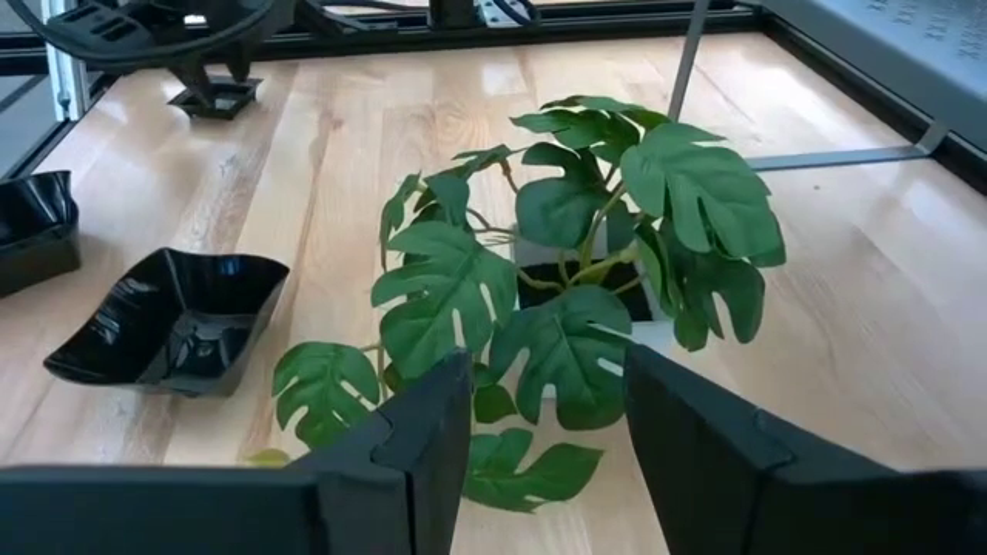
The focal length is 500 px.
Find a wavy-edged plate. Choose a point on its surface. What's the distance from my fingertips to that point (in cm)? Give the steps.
Where the fingertips would meet: at (544, 365), depth: about 10.9 cm
Wavy-edged plate: at (176, 322), depth: about 28.5 cm
Ahead = object depth - fingertip depth = 28.5 - 10.9 = 17.6 cm
Right of the fingertips: about -19.3 cm
Down from the fingertips: about 0.6 cm
Straight-line distance = sqrt(ahead^2 + right^2 + down^2) = sqrt(17.6^2 + (-19.3)^2 + 0.6^2) = 26.1 cm
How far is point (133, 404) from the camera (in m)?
0.252
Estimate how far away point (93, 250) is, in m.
0.332
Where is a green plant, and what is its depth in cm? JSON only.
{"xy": [571, 293], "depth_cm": 18.9}
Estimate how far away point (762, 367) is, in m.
0.265
